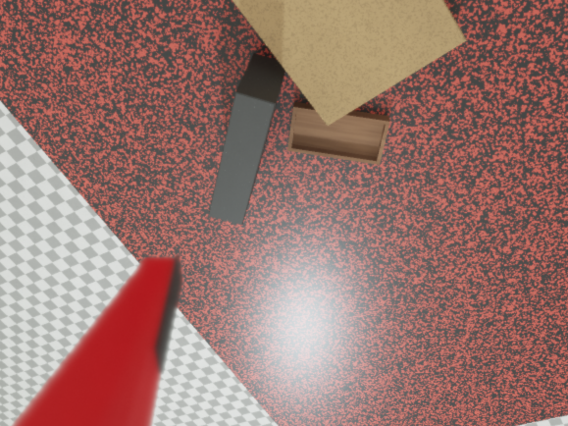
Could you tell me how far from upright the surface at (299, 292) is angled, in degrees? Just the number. 90
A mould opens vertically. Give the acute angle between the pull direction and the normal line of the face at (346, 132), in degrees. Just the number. 0
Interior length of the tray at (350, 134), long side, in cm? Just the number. 8
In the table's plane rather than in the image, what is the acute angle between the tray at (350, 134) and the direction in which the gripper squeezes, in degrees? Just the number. 5
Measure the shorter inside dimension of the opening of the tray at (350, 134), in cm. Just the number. 4
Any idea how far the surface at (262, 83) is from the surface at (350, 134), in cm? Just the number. 11
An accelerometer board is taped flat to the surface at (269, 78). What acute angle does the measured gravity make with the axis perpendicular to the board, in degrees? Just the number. 90
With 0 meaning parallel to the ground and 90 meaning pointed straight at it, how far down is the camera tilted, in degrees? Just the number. 54
